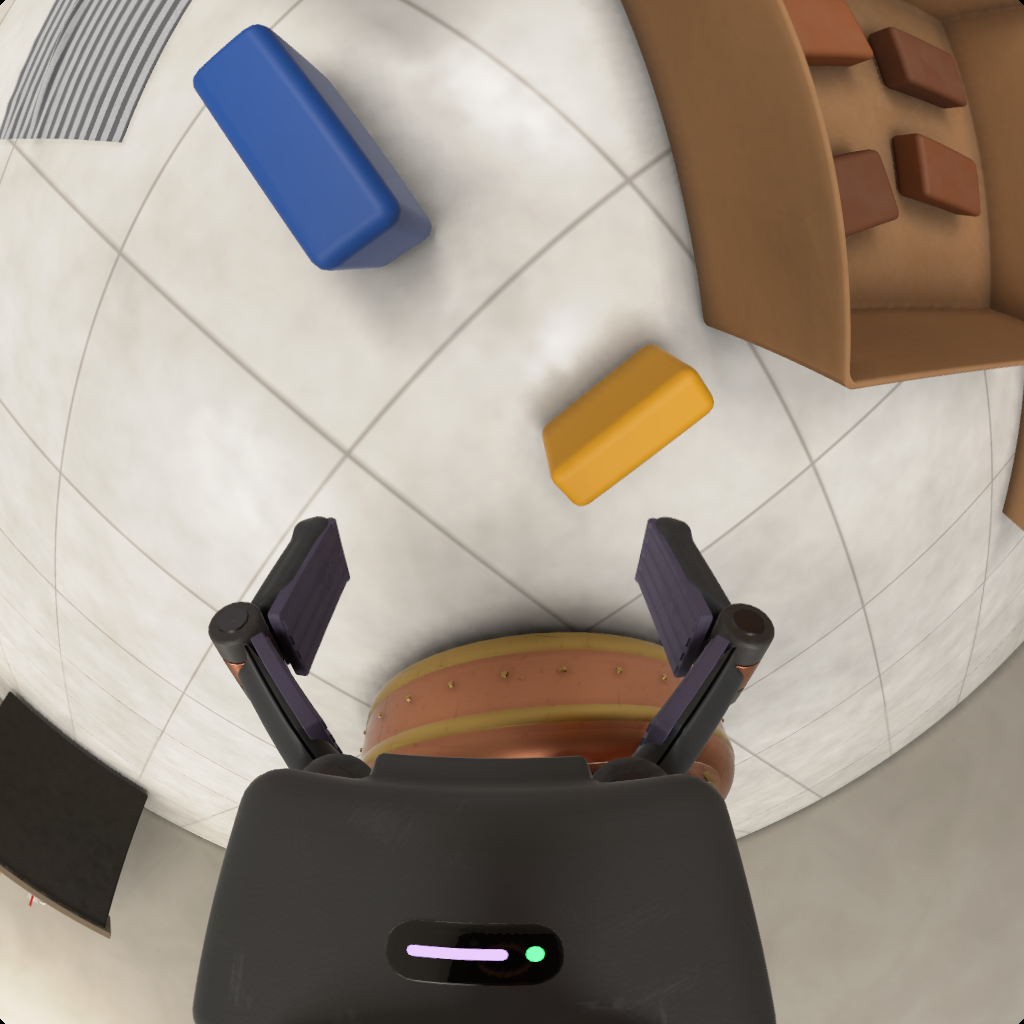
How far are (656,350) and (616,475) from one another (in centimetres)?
11.1

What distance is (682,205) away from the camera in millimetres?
276

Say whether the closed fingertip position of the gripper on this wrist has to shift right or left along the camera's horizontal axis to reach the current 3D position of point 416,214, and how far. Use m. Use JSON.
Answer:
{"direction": "left", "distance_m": 0.054}

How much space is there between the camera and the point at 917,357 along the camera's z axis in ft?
0.588

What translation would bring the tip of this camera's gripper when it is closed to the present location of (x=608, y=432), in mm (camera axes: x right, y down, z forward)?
(72, -65, 150)

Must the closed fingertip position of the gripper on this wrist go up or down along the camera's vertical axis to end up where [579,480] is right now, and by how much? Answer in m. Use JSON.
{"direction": "up", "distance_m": 0.033}

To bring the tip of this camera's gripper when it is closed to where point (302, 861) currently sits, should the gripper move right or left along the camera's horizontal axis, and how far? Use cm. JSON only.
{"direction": "left", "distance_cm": 1.9}

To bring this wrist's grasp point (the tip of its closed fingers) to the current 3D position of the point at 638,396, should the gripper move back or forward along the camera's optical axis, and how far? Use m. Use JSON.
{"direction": "forward", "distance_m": 0.148}

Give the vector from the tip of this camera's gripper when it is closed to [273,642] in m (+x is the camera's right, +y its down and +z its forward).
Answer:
(-0.053, 0.021, -0.042)

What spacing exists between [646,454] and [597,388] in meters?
0.086

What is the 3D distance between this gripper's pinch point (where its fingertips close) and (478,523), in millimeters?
303

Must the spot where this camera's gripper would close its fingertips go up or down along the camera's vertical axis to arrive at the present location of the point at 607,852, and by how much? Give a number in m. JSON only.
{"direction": "down", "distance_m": 0.029}

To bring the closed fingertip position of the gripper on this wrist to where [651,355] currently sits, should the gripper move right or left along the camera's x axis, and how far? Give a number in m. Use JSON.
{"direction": "right", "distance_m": 0.116}

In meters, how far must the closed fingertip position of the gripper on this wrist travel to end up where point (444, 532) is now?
0.313

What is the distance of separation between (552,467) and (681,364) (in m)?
0.118

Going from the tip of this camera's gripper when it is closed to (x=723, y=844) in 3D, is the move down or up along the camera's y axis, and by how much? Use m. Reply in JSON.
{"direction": "down", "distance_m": 0.031}

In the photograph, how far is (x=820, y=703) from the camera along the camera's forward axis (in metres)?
0.702

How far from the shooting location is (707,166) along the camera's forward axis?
0.213m

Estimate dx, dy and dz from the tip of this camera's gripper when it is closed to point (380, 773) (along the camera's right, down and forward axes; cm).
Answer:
(-1.2, 2.6, -8.3)

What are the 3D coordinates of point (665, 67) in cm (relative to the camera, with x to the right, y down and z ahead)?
(11.3, -32.6, 18.3)
